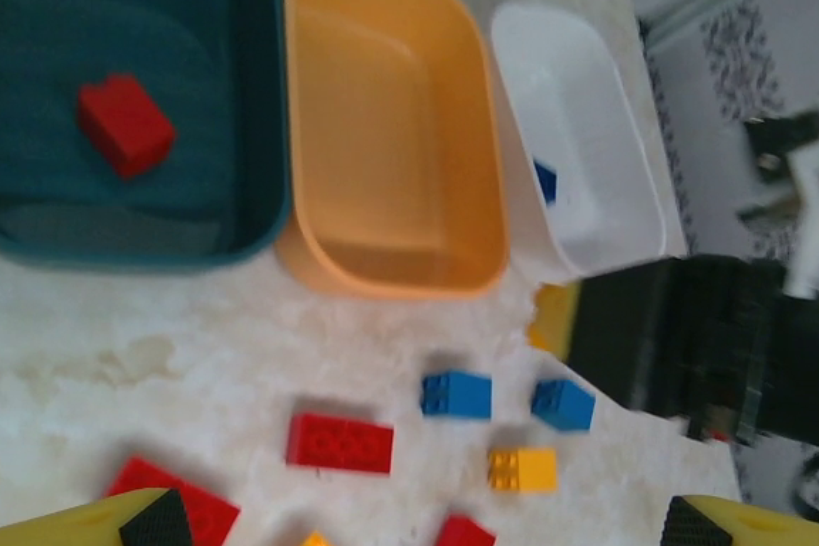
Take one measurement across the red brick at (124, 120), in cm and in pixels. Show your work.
Actual span: about 4.1 cm
Opposite edges: (94, 145), (152, 99)
Span in the image = sqrt((152 - 94)^2 + (145 - 99)^2) = 74 px
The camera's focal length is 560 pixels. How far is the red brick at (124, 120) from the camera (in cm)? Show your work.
Depth = focal length * actual span / span in the image = 560 * 4.1 / 74 = 31.0 cm
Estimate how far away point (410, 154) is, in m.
0.445
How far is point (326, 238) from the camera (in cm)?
38.7
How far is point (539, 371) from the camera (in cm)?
48.1
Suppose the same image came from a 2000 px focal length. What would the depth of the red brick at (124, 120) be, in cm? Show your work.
Depth = focal length * actual span / span in the image = 2000 * 4.1 / 74 = 110.8 cm
